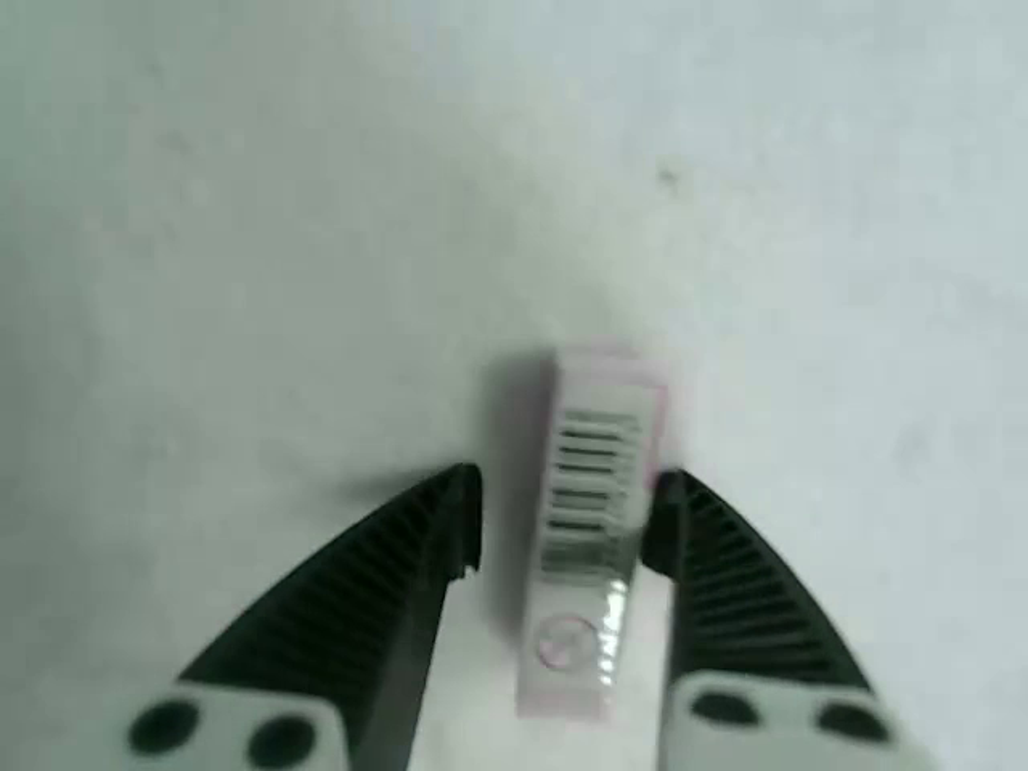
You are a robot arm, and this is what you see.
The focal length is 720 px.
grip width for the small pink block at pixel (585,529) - 0.7 inches
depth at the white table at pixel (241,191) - 4.6 inches
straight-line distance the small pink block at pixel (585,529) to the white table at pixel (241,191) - 3.2 inches
